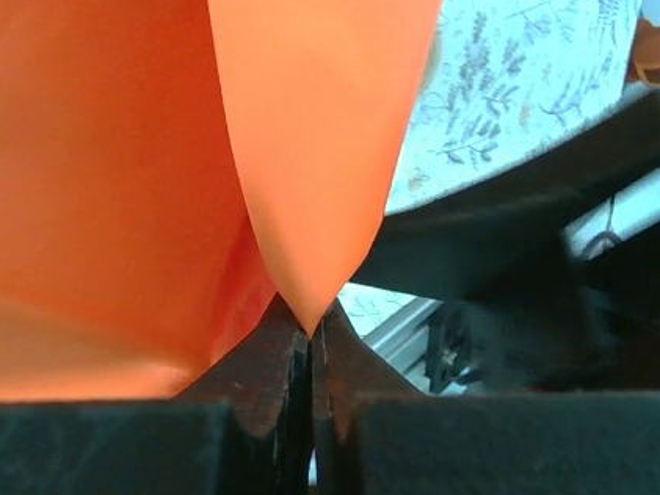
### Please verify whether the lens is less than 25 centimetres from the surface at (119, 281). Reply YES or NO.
YES

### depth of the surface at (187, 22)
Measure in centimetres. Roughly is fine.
17 centimetres

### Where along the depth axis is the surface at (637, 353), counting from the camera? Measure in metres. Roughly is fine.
0.17 metres

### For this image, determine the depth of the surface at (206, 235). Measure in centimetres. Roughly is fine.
19 centimetres

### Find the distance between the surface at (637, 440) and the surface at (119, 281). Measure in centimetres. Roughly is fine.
17 centimetres

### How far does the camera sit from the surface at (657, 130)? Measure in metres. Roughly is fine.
0.17 metres

